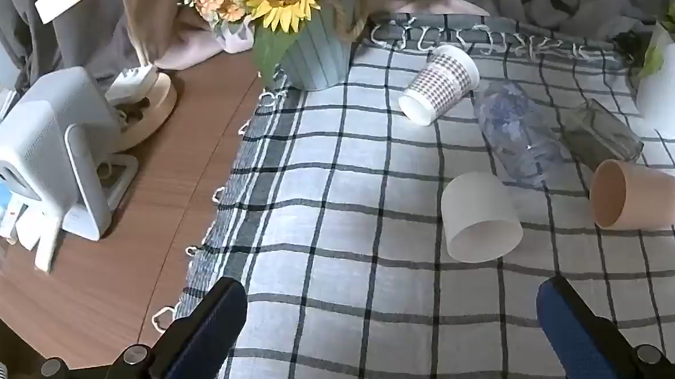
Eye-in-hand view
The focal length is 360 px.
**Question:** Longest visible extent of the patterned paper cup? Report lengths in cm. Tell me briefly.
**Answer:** The estimate for the length of the patterned paper cup is 11.3 centimeters.

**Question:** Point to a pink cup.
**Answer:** 639,203

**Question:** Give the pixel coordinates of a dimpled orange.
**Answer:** I can't spot any dimpled orange.

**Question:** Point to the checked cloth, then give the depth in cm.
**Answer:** 372,341, 28.1 centimeters

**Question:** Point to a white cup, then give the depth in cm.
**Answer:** 480,216, 28.3 centimeters

